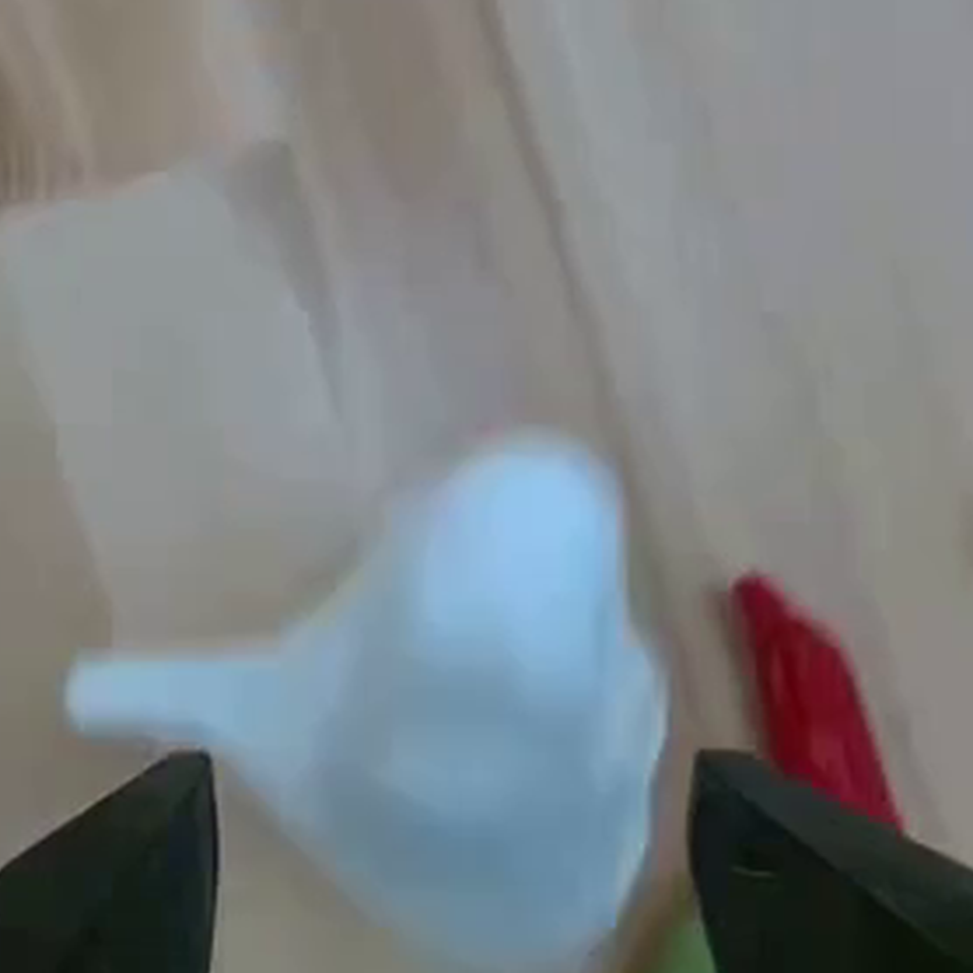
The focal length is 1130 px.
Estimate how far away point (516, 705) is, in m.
0.131
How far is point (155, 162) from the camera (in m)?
0.160
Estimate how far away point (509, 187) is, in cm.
16.6
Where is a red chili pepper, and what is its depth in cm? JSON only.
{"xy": [820, 747], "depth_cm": 16.3}
